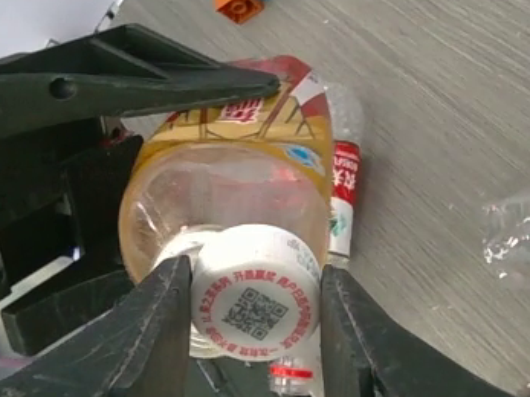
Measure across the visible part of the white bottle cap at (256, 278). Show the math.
Real size: about 2.9 cm
Edge pixels: (256, 225), (256, 359)
Size in the image = 359 - 225 = 134 px
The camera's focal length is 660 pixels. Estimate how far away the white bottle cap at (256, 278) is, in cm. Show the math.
Distance = focal length * real size / size in the image = 660 * 2.9 / 134 = 14.3 cm
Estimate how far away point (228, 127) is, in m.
0.233
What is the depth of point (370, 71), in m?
0.527
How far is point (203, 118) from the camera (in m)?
0.241
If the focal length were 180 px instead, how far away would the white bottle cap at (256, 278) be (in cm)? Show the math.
Distance = focal length * real size / size in the image = 180 * 2.9 / 134 = 3.9 cm
